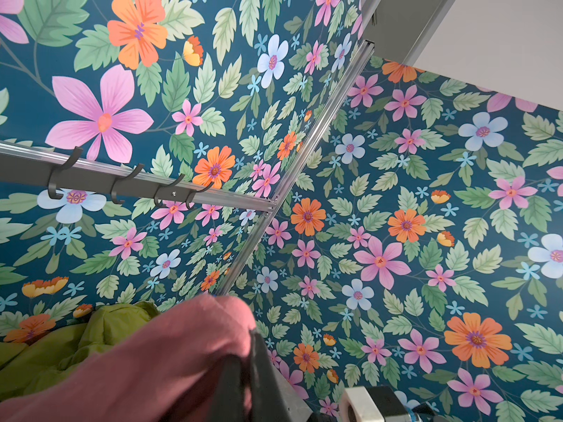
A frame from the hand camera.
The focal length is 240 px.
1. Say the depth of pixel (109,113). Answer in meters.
0.29 m
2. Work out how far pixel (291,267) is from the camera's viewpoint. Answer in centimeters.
85 cm
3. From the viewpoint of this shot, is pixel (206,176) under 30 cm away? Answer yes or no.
No
